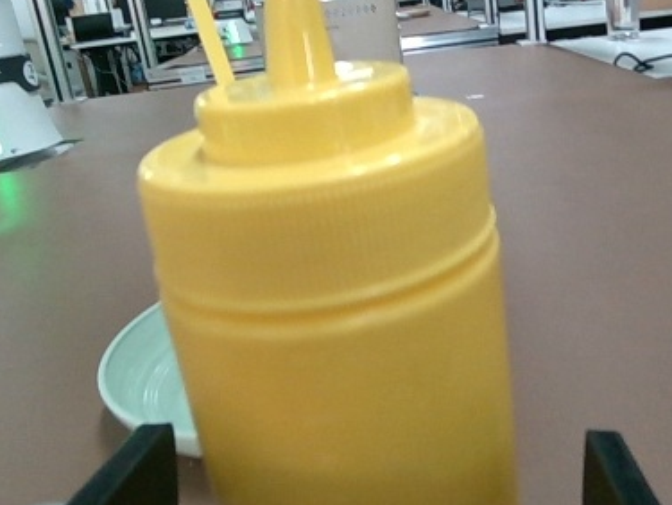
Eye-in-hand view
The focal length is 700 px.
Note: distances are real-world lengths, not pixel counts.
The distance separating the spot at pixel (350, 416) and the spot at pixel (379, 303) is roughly 0.020 m.
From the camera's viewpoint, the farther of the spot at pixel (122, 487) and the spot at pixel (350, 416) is the spot at pixel (122, 487).
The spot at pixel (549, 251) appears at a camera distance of 0.465 m.
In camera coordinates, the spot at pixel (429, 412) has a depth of 0.115 m.
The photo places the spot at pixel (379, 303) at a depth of 0.105 m.
